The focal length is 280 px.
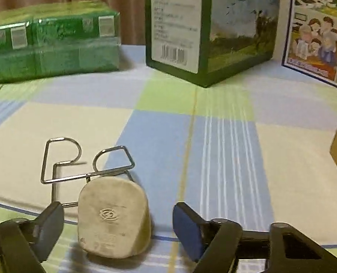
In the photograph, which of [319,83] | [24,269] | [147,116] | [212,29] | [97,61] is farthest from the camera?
[319,83]

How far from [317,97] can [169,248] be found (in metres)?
0.373

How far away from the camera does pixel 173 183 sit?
0.758 feet

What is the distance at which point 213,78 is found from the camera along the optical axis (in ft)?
1.333

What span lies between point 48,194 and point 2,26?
28.7 cm

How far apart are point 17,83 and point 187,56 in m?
0.263

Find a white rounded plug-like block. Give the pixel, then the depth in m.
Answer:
(115,226), 0.158 m

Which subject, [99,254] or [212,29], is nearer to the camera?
[99,254]

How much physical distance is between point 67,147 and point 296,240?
0.757 feet

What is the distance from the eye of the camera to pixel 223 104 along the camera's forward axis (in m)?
0.361

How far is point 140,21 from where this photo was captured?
1.314 m

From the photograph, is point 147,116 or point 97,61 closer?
point 147,116

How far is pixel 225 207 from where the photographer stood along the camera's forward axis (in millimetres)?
213

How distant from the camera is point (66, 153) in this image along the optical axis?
0.831 feet

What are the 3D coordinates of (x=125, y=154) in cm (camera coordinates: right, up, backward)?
(-4.0, -1.7, -25.9)

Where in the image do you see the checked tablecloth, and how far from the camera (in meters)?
[223,144], 0.285 meters

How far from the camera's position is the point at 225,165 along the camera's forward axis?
25.6 centimetres

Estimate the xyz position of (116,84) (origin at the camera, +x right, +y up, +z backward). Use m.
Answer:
(-0.074, 0.076, -0.393)

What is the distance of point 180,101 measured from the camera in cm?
36.0
